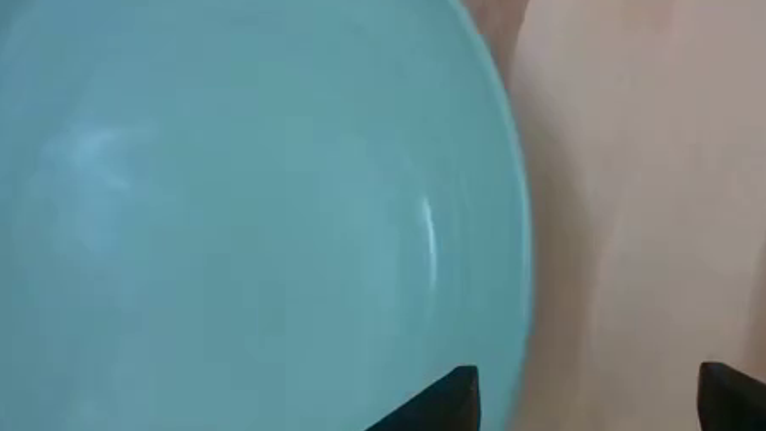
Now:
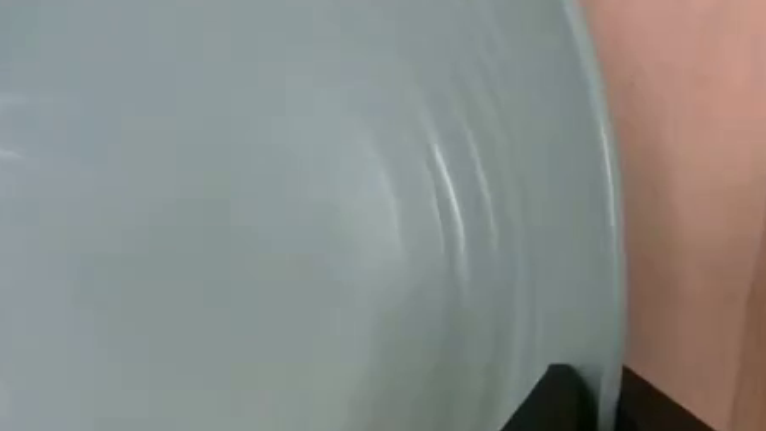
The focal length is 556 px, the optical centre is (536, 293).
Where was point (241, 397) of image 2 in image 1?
[363, 419]
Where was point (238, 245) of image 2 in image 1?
[375, 308]
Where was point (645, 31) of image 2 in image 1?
[682, 181]
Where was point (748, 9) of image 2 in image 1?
[757, 171]
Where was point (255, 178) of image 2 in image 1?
[393, 261]
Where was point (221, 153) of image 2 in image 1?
[371, 242]
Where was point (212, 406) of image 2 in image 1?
[340, 424]
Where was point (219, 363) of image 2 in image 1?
[350, 392]
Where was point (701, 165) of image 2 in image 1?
[718, 278]
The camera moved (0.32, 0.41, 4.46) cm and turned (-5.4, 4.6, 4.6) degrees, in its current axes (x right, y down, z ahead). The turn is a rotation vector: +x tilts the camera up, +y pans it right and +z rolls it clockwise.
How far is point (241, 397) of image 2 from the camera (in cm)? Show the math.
In image 1: (363, 419)
Lens distortion: small
Without the rotation = (363, 419) rotated by (5.4, -4.6, -4.6) degrees = (325, 383)
Parallax in x = 325 - 241 = 84 px
Pixels from centre = 325 - 536 = -211 px
Depth = (focal length * move right - pixels from centre * move ahead) / parallax = (556 * 0.32 - (-211) * 4.46) / 84 = (177.92 - (-941.06)) / 84 = 1118.98 / 84 = 13.3 cm
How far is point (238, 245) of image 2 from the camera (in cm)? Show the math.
In image 1: (375, 308)
Lens distortion: small
Without the rotation = (375, 308) rotated by (5.4, -4.6, -4.6) degrees = (325, 270)
Parallax in x = 325 - 238 = 87 px
Pixels from centre = 325 - 536 = -211 px
Depth = (focal length * move right - pixels from centre * move ahead) / parallax = (556 * 0.32 - (-211) * 4.46) / 87 = (177.92 - (-941.06)) / 87 = 1118.98 / 87 = 12.9 cm
